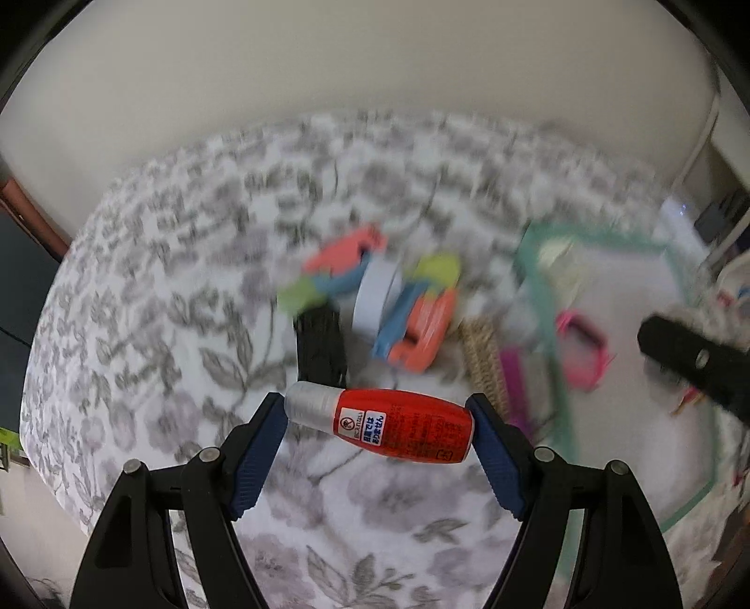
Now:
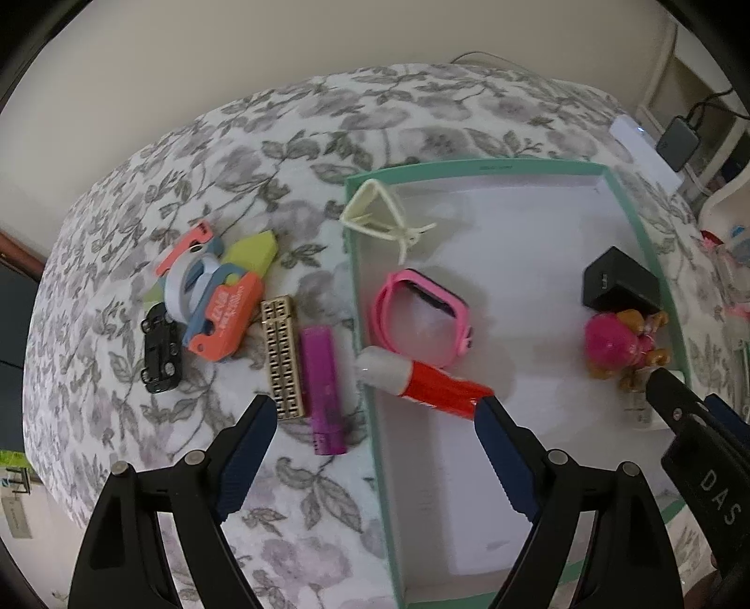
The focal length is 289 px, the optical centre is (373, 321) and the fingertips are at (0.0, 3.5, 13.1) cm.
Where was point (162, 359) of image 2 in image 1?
[333, 367]
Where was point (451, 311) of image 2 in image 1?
[598, 349]
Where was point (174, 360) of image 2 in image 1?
[342, 369]
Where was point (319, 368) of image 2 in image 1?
[515, 386]
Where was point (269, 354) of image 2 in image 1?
[469, 372]
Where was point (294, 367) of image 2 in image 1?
[499, 386]
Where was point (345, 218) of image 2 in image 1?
[546, 260]
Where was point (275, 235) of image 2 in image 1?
[460, 259]
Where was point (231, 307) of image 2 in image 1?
[434, 321]
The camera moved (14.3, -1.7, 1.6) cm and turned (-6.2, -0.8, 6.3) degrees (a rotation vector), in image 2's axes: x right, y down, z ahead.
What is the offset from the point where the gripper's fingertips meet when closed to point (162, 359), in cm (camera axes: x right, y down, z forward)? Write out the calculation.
Match in image 1: (333, 367)
Lens distortion: too large to triangulate
Estimated depth ~ 17.8 cm
Right of the camera ~ -16.4 cm
Down from the camera ~ 2.9 cm
From the fingertips = (right, down, depth) - fingertips = (-16.4, 2.9, 17.8) - (0.0, 3.5, 13.1) = (-16.4, -0.6, 4.7) cm
Would closing now pinch that exact spot? no
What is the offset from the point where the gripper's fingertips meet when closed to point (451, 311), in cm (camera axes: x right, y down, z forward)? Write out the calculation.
Match in image 1: (598, 349)
Lens distortion: too large to triangulate
Estimated depth ~ 16.5 cm
Right of the camera = (x - centre x) * depth / focal length = (451 - 373) * 16.5 / 289 = 4.5 cm
Down from the camera = (y - centre y) * depth / focal length = (311 - 321) * 16.5 / 289 = -0.6 cm
From the fingertips = (right, down, depth) - fingertips = (4.5, -0.6, 16.5) - (0.0, 3.5, 13.1) = (4.5, -4.1, 3.4) cm
Would closing now pinch that exact spot? no
